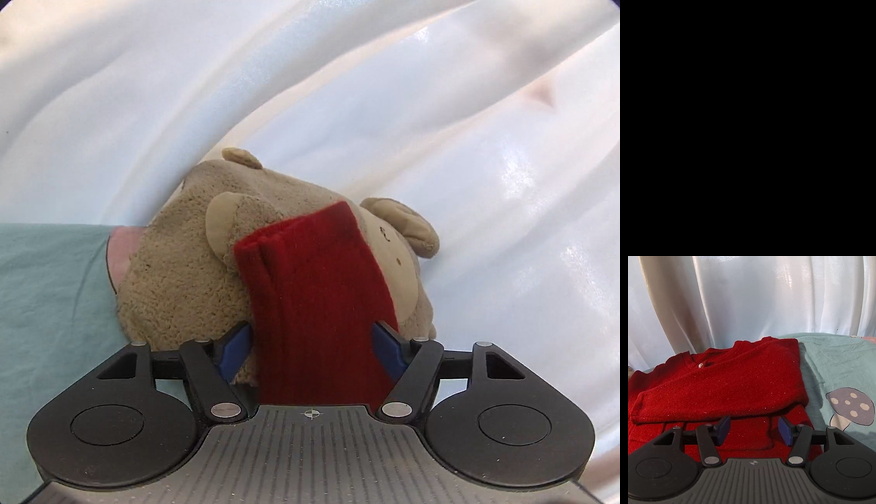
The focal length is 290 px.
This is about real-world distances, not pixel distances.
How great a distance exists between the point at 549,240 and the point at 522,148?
4.62 inches

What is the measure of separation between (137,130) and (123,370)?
0.208 meters

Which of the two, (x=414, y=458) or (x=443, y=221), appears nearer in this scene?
(x=414, y=458)

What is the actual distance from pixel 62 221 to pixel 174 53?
157mm

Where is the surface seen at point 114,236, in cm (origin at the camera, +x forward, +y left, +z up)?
(18.0, 14.1, 1.4)

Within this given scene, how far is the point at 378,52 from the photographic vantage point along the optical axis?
24.6 centimetres

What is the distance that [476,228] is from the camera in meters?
0.335

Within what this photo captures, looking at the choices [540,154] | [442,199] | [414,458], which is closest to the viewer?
[414,458]

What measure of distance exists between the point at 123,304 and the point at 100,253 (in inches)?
1.84

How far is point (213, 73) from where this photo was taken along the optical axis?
189 mm

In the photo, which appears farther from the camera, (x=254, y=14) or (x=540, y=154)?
(x=540, y=154)

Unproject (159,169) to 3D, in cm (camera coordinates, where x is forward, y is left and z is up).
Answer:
(20.7, 12.0, 7.0)

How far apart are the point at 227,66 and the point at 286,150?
5.47 inches

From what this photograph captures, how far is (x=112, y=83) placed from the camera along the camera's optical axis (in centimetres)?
17.6

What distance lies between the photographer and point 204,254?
0.531 ft

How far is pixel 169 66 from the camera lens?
181 millimetres

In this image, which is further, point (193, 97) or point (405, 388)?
point (193, 97)

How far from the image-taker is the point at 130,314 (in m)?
0.148

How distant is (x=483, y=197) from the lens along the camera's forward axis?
0.322 m

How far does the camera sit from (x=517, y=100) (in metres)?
0.252

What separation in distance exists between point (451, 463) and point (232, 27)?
0.863 feet

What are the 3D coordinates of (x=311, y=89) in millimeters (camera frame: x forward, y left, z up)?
(277, -4, 177)

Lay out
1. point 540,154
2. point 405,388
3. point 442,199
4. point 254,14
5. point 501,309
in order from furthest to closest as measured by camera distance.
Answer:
point 442,199 > point 501,309 > point 540,154 > point 254,14 > point 405,388
